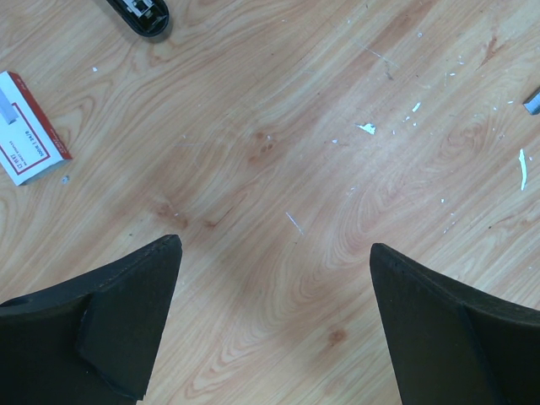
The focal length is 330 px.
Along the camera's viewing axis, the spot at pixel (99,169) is 24.5 cm out.
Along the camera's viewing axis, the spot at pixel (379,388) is 28.6 cm out.
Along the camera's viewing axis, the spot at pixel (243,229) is 26.0 cm out.
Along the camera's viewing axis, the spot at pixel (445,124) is 26.2 cm out.
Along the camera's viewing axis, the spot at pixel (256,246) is 26.2 cm out.
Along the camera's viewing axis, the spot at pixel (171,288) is 13.9 cm out.
